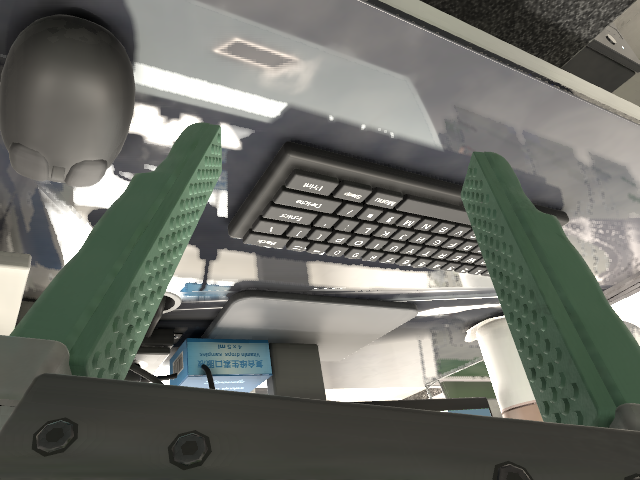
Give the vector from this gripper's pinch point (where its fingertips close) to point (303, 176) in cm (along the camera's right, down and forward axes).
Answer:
(-1.9, -1.6, 16.4)

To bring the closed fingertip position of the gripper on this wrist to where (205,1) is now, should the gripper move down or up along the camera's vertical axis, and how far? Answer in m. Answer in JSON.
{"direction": "up", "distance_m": 0.086}

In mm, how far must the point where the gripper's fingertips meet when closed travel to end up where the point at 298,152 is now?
164

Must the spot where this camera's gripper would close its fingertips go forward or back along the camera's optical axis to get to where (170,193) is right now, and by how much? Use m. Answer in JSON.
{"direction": "back", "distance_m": 0.043}

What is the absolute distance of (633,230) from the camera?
53.8cm

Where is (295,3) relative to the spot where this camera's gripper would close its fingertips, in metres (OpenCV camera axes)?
(-0.020, -0.089, 0.079)

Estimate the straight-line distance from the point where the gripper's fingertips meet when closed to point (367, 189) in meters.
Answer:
0.191

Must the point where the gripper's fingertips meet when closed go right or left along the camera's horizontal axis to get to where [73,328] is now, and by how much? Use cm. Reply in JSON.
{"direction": "left", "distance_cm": 4.9}

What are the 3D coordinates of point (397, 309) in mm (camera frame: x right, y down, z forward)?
(93, 84, 602)

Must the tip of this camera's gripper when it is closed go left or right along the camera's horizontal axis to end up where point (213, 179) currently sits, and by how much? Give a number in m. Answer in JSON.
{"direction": "left", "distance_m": 0.042}

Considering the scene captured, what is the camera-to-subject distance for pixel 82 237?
387 millimetres

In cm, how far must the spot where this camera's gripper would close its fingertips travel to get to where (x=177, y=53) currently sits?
14.2

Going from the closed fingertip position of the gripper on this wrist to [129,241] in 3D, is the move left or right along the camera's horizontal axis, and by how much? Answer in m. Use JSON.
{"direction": "left", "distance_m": 0.048}

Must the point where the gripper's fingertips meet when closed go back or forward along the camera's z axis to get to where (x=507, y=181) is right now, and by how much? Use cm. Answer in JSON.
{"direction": "back", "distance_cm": 2.2}

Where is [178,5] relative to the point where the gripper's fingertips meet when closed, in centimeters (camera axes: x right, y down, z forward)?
(-7.5, -8.4, 7.0)

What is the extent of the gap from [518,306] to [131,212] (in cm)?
9.0

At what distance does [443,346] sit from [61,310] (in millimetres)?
783

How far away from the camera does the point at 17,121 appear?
9.47 inches

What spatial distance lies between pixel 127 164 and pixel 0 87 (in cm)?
9.4

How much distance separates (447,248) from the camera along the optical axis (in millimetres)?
461
